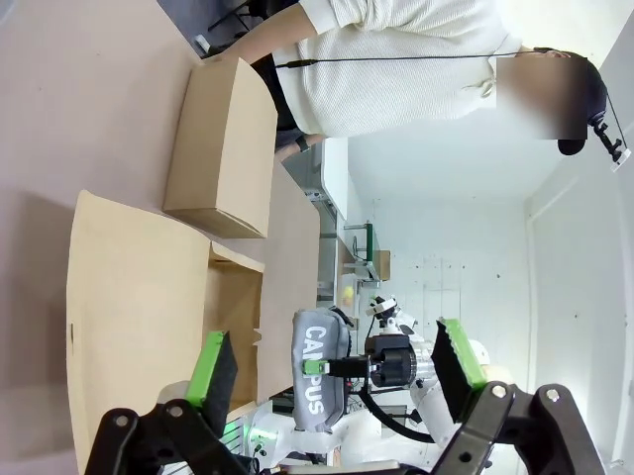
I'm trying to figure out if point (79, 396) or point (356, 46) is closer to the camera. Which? Point (79, 396).
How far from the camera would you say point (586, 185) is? 82.2 in.
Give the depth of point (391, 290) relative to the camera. 141.2 in.
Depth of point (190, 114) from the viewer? 18.7 in.
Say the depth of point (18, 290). 9.5 in.
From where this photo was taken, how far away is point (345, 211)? 76.6 in.
